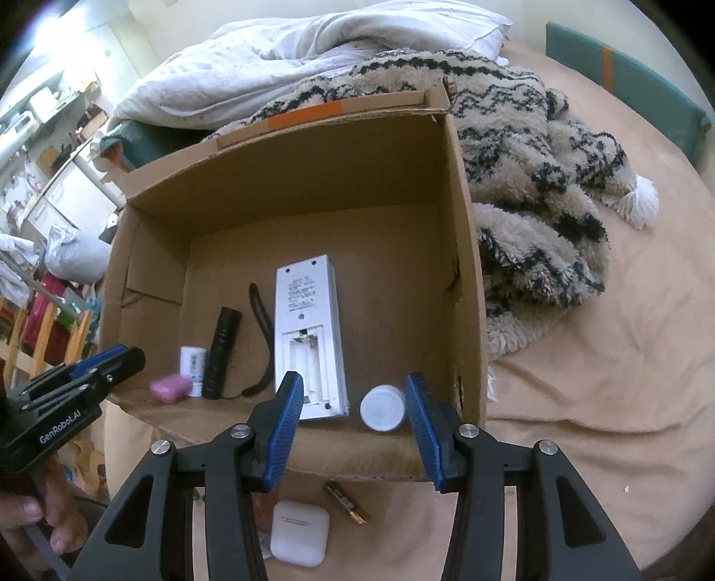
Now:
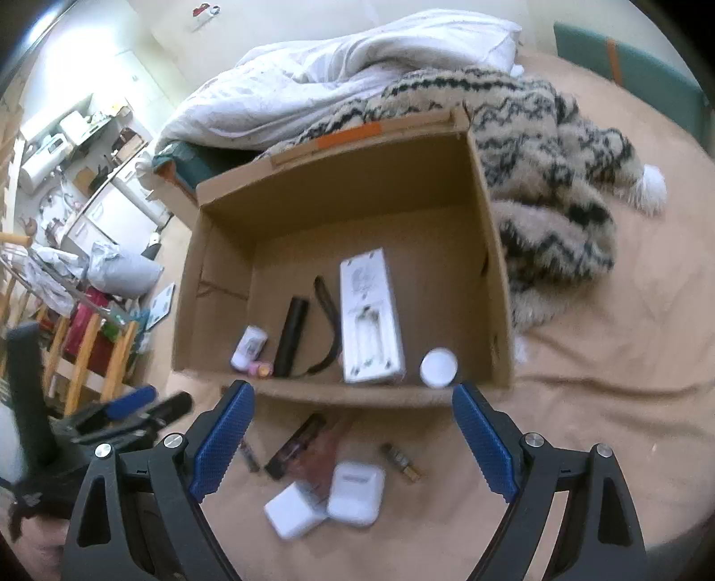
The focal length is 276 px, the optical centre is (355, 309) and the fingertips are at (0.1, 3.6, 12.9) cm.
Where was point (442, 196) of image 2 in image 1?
[409, 191]
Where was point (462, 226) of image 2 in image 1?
[431, 230]
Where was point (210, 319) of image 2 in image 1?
[137, 332]
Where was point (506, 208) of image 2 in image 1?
[484, 212]
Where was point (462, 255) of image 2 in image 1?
[427, 265]
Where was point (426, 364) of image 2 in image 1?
[367, 405]
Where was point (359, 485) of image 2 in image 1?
[301, 528]
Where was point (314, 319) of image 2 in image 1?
[249, 334]
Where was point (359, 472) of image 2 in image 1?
[301, 515]
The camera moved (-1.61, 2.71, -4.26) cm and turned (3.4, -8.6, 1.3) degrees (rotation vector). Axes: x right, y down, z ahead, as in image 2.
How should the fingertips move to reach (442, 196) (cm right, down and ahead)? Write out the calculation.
Same point in image 1: (409, 191)
Lens distortion: small
With the camera's turn undone = (409, 191) rotated by (-3.4, 8.6, -1.3) degrees = (449, 204)
Parallax in y = 204 - 196 = 8 px, too small to triangulate
Estimated depth: about 24.2 cm
Right of the camera: about 8.4 cm
Down from the camera: about -11.0 cm
Offset = (right, down, depth) - fingertips = (8.4, -11.0, 24.2) - (0.1, 3.6, 12.9) = (8.3, -14.6, 11.3) cm
Between the fingers? no
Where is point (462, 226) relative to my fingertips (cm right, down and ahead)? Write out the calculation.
Same point in image 1: (431, 230)
Lens distortion: too large to triangulate
Estimated depth: about 24.7 cm
Right of the camera: about 10.5 cm
Down from the camera: about -8.1 cm
Offset = (right, down, depth) - fingertips = (10.5, -8.1, 24.7) - (0.1, 3.6, 12.9) = (10.4, -11.7, 11.8) cm
Between the fingers? no
